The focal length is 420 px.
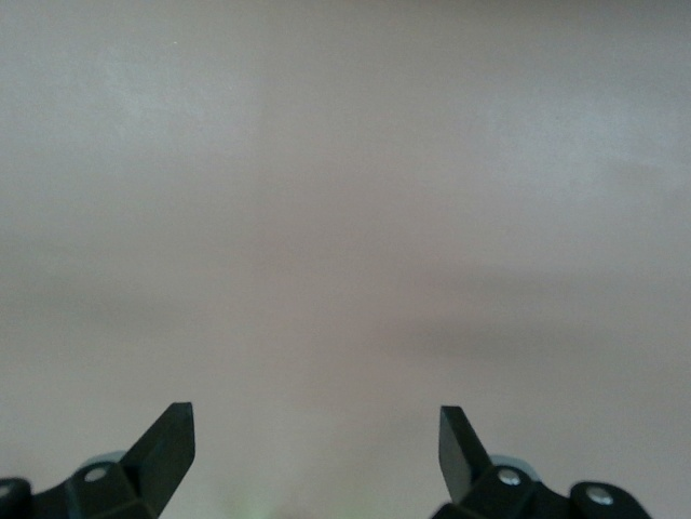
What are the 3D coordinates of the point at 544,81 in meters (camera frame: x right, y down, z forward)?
(0.253, -0.231, 0.534)

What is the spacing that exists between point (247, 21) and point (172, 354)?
459mm

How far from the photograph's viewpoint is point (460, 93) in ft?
1.76

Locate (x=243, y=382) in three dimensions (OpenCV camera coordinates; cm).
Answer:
(-15.5, 17.9, 61.6)

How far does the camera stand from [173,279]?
0.58 m

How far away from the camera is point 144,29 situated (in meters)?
0.51

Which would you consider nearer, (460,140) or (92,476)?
(92,476)

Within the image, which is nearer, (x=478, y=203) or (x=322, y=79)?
(x=322, y=79)

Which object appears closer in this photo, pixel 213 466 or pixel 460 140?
pixel 460 140

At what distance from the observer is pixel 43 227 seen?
55.8 cm

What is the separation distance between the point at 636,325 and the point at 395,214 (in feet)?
1.30

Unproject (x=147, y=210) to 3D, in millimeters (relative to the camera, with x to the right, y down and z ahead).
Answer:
(-270, -68, 559)

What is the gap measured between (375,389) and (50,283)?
0.48m

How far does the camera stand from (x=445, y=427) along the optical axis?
14.1 centimetres

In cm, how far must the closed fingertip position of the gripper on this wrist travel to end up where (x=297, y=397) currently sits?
48.7

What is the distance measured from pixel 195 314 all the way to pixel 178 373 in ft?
0.32

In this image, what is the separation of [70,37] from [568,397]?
841mm

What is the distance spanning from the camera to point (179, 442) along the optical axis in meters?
0.14

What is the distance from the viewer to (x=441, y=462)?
15.1 centimetres

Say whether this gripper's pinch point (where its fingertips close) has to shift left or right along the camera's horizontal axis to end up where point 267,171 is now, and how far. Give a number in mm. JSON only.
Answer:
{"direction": "left", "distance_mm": 97}

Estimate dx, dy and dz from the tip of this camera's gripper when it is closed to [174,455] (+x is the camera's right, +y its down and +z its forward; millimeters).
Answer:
(-45, 3, -30)

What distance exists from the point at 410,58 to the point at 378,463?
0.59 meters

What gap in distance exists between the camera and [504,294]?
0.60 metres

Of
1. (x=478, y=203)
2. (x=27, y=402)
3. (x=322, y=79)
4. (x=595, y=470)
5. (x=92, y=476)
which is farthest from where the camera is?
(x=595, y=470)

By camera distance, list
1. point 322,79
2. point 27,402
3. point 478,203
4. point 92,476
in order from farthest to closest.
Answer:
point 27,402 > point 478,203 > point 322,79 > point 92,476

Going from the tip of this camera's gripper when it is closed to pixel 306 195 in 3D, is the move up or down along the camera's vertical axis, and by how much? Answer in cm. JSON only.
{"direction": "up", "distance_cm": 14.8}

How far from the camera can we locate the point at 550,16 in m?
0.52
